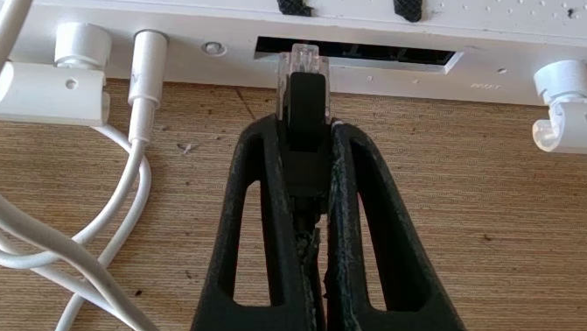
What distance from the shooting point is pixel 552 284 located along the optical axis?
16.2 centimetres

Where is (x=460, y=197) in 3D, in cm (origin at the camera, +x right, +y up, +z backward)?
(4.8, -0.9, -16.8)

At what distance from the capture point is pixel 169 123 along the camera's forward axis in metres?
0.160

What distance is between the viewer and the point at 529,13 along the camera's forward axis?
5.96 inches

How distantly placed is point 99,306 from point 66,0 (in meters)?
0.074

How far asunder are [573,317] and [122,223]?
0.409ft

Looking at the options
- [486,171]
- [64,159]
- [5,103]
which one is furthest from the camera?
[486,171]

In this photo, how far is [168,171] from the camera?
15.5 centimetres

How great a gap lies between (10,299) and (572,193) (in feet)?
0.525

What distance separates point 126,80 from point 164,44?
0.027 m

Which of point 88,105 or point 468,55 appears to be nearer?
point 88,105

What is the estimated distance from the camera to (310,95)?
11.9 centimetres

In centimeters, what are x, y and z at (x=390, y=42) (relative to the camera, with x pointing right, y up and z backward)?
(2.5, 3.2, -14.8)

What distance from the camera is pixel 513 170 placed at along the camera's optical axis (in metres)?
0.174

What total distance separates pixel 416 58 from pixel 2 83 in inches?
4.28

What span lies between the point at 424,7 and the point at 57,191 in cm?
10.7

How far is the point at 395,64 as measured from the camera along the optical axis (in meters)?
0.161

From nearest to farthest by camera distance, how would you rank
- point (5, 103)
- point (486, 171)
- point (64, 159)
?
point (5, 103) < point (64, 159) < point (486, 171)

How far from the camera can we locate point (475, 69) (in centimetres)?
16.1

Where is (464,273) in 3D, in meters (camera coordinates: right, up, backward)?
(0.047, -0.030, -0.159)

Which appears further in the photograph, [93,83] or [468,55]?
[468,55]

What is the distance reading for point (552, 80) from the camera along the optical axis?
0.159 meters

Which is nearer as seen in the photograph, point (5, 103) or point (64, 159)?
point (5, 103)
